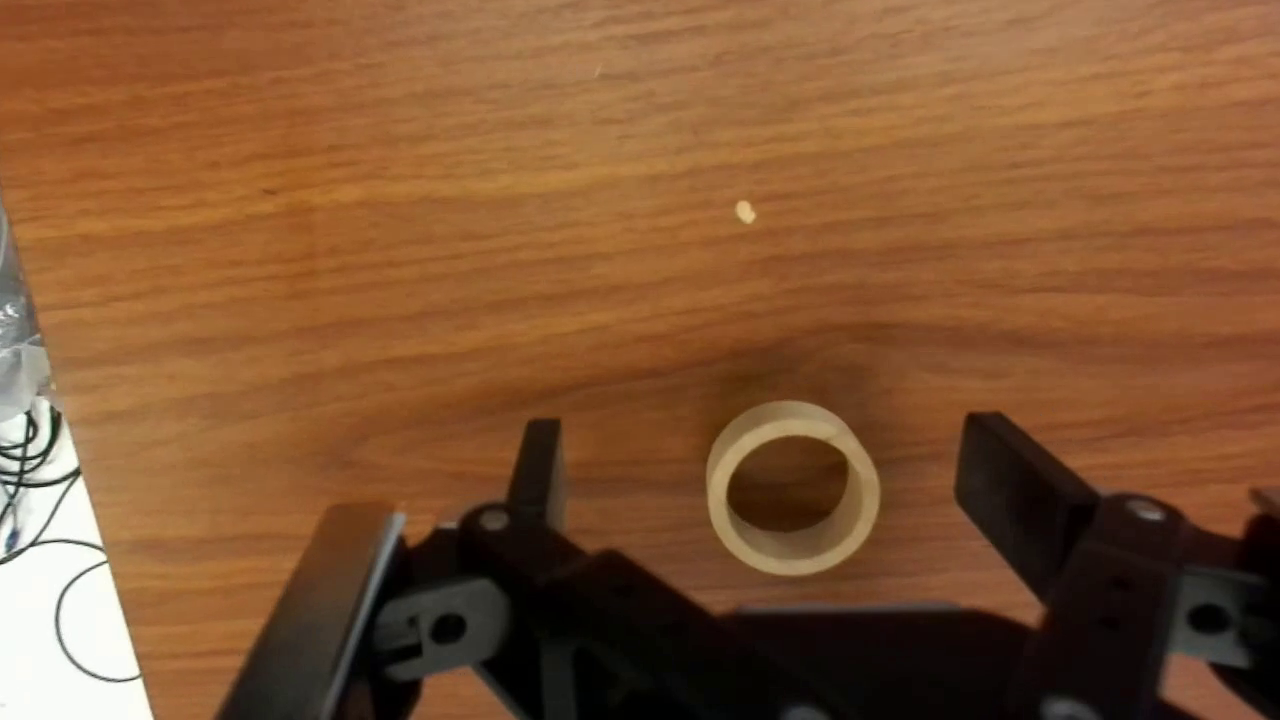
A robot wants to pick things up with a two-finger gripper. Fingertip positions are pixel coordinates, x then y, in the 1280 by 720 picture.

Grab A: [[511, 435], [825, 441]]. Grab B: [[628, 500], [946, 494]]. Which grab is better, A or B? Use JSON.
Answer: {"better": "B", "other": "finger_hits_object"}

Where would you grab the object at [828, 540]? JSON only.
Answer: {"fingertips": [[668, 519], [908, 444]]}

